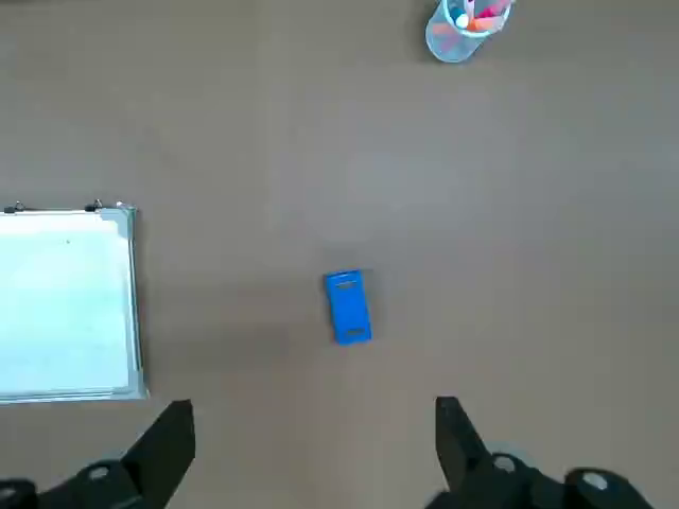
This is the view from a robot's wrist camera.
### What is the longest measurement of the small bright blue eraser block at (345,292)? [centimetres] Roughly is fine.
11 cm.

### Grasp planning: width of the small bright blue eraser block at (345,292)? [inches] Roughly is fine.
2 in.

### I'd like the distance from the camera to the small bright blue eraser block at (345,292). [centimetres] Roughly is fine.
61 cm.

